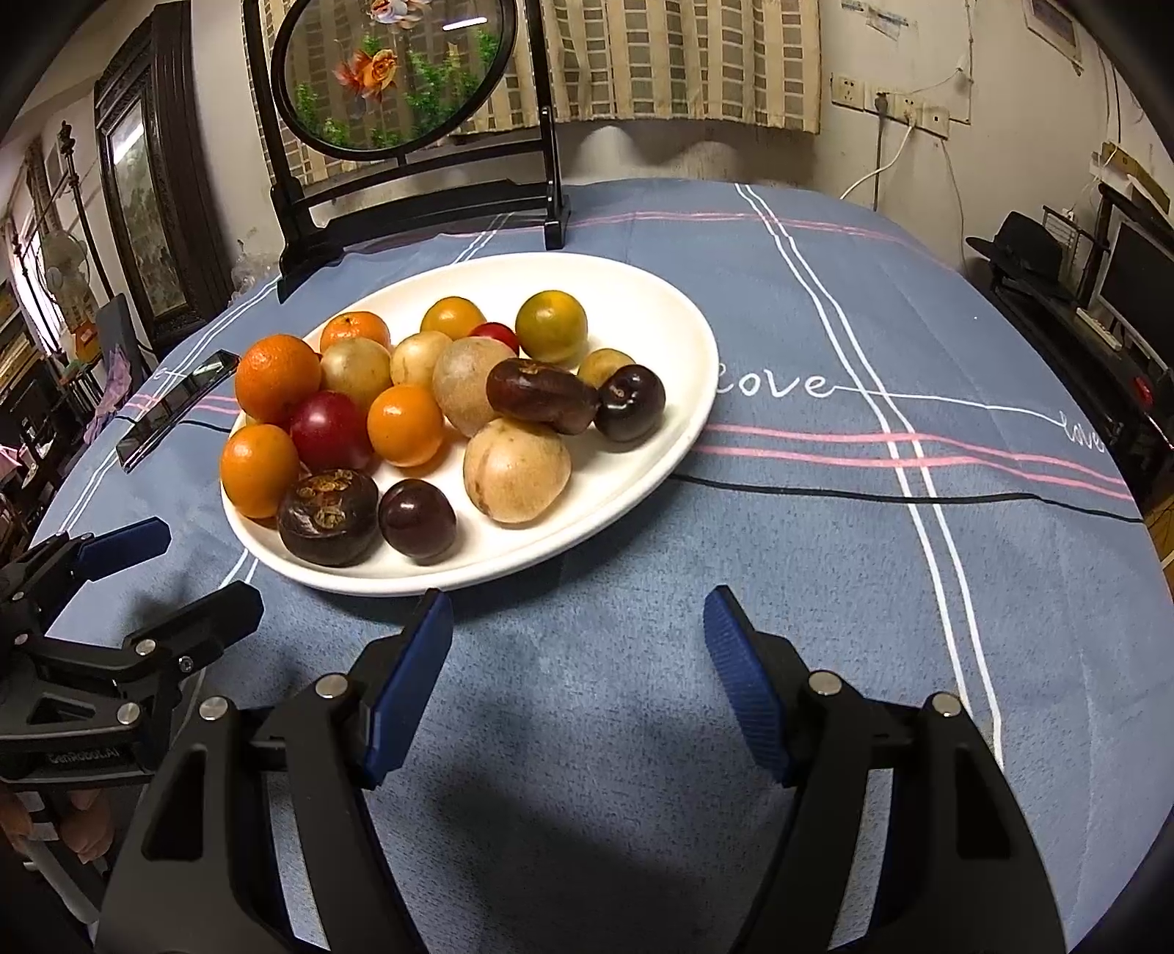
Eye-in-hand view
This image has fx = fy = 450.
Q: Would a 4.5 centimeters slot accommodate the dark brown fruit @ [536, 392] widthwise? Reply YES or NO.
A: YES
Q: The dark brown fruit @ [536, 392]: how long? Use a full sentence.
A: The real-world length of the dark brown fruit @ [536, 392] comes to approximately 3.9 centimeters.
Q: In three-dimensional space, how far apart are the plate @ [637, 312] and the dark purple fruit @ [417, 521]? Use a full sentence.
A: The vector from the plate @ [637, 312] to the dark purple fruit @ [417, 521] has a length of 16.6 centimeters.
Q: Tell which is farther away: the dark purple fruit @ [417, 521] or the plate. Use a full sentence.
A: Comparing how far the dark purple fruit @ [417, 521] and the plate are from the camera, the farther is the plate.
